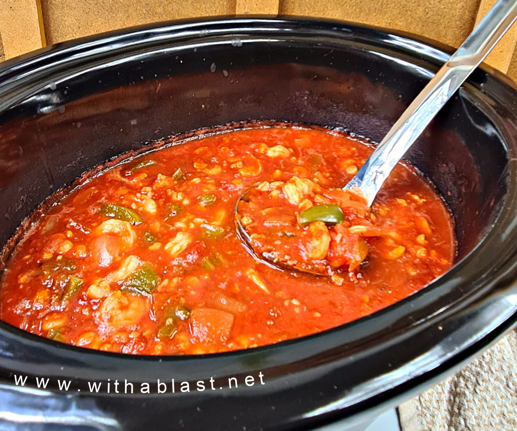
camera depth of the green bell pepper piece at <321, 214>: 43.8 cm.
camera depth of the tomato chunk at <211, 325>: 38.6 cm.
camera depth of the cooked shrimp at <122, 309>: 39.6 cm.
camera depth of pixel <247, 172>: 50.9 cm.
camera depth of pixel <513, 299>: 30.5 cm.
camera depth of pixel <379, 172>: 47.7 cm.
